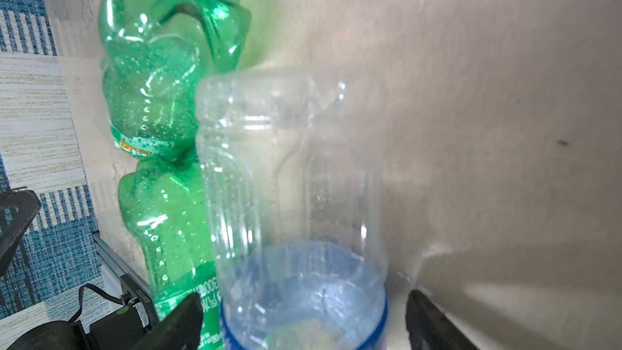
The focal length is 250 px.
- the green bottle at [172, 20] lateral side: Left.
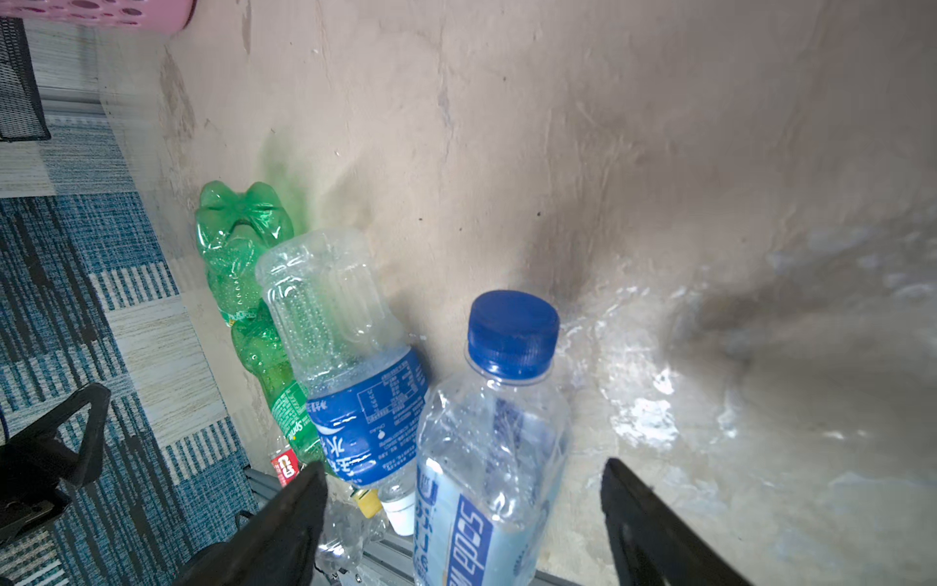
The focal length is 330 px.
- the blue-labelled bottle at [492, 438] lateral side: Right.
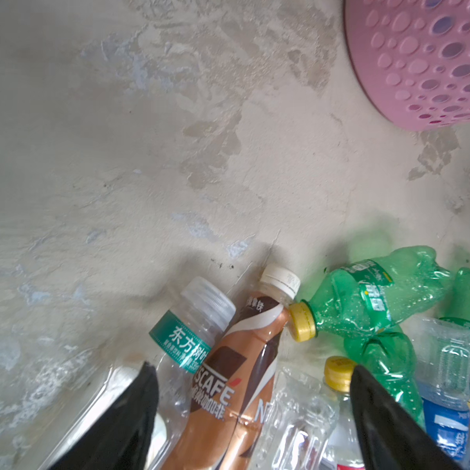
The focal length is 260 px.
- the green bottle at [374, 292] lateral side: Right.
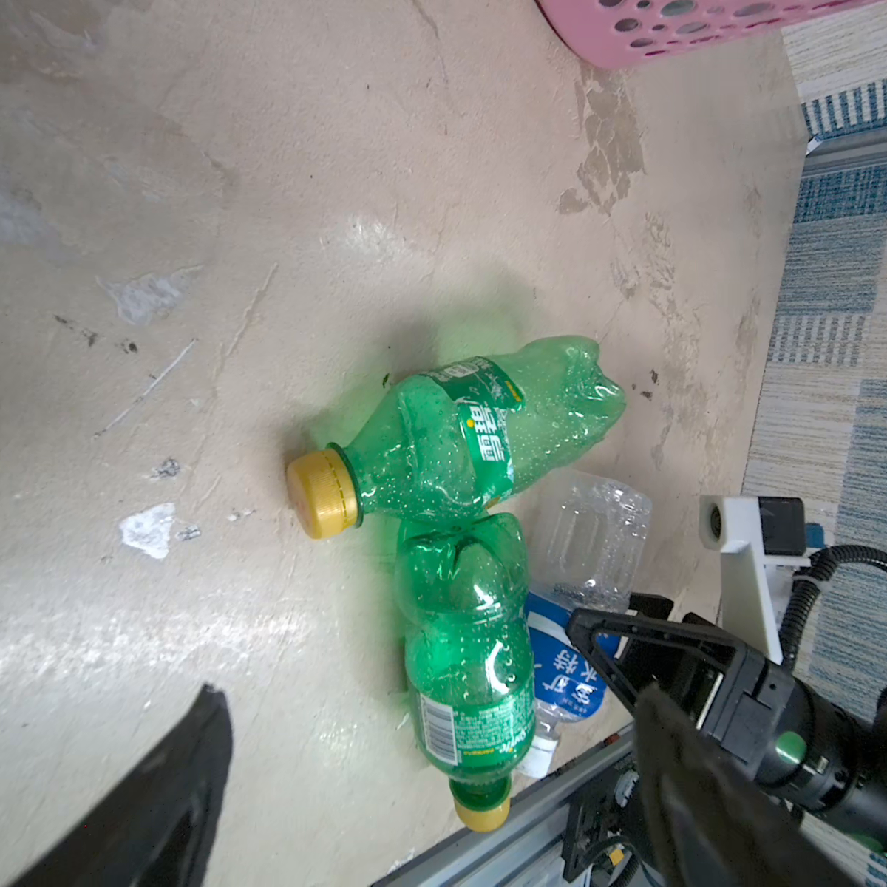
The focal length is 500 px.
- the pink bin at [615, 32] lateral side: Right.
